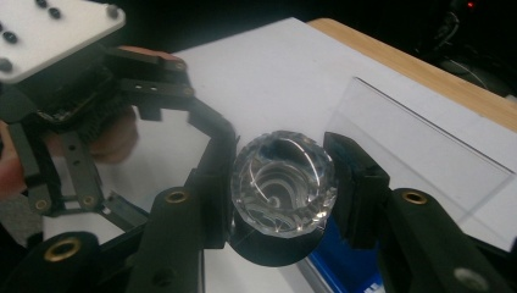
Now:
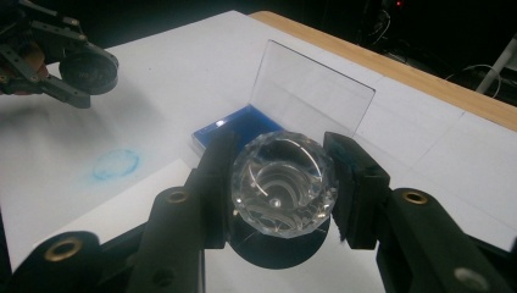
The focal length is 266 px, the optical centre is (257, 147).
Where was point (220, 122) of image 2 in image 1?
hidden
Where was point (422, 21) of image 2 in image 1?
[499, 25]
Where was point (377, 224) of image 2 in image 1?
on the gripper
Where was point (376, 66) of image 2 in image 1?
[464, 98]
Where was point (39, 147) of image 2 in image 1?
hidden
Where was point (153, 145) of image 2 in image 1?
hidden
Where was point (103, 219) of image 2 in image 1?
hidden
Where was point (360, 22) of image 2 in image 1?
[422, 25]
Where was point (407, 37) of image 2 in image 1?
[476, 43]
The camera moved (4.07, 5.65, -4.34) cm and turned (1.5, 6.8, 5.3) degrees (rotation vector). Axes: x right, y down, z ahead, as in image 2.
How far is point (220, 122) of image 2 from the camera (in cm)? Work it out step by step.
Same point in image 1: hidden, so can't triangulate
Depth by eye ≈ 31.6 cm
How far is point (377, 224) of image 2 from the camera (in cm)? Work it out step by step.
Same point in image 1: it moves with the camera, so can't triangulate
Depth by eye ≈ 7.9 cm
